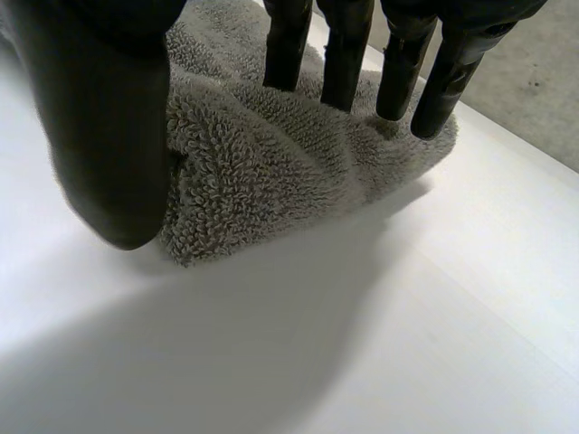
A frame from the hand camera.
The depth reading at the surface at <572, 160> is 0.56 m.
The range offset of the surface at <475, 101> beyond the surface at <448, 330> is 0.47 m.
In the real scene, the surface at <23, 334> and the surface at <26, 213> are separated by 0.04 m, point to point.
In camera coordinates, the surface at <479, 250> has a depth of 0.20 m.
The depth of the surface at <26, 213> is 0.13 m.
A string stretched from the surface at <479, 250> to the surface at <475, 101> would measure 0.52 m.
